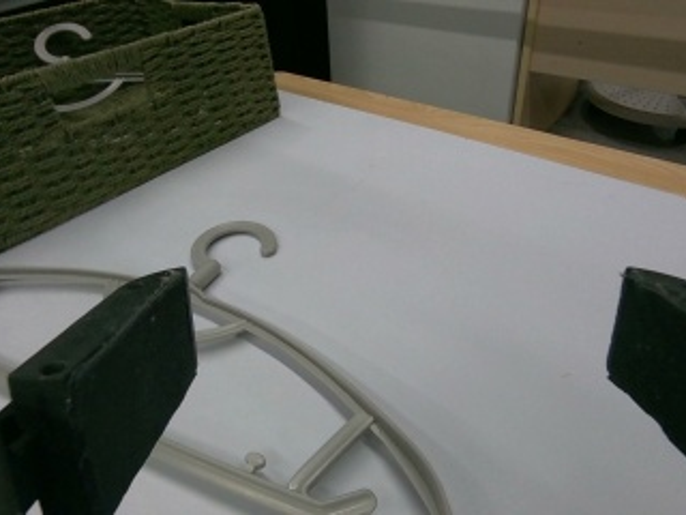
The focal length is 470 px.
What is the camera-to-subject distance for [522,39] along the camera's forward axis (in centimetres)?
133.2

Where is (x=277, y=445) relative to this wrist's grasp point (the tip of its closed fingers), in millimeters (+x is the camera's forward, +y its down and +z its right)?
(124, 88, -46)

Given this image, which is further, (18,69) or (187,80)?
(18,69)

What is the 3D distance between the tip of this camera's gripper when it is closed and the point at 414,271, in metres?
0.22

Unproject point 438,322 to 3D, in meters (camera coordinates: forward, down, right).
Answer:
(0.288, 0.041, 0.059)

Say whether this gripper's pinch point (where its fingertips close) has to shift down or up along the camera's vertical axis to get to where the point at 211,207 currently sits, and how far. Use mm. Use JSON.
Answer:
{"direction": "up", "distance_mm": 51}

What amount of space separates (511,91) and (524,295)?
4.332 feet

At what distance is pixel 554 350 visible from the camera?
10.38 inches

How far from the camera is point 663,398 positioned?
8.0 cm

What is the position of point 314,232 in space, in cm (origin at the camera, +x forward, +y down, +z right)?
(37.2, -2.0, -2.3)

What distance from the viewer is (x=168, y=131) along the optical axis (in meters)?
0.46

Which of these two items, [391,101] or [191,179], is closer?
[191,179]

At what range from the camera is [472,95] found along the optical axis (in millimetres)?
1509

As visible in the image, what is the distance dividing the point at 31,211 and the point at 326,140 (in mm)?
276

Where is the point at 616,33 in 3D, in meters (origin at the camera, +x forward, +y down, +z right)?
(1.183, -0.586, 0.715)

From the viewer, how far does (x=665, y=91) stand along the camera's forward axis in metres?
1.18

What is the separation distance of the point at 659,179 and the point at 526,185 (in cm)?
13.1

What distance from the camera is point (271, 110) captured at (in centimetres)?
54.0

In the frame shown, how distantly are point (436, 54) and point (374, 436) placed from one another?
59.18 inches

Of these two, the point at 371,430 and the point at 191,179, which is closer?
the point at 371,430

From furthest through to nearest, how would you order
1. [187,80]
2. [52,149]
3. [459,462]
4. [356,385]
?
[187,80] > [52,149] > [356,385] > [459,462]

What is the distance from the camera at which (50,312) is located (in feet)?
1.08

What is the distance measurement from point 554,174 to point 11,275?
0.44 m

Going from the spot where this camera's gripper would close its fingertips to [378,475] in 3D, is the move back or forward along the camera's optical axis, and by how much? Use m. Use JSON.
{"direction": "forward", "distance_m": 0.107}

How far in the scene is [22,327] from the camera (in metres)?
0.32

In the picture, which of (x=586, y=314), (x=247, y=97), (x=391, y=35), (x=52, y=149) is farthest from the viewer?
(x=391, y=35)

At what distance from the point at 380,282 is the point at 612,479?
0.564 ft
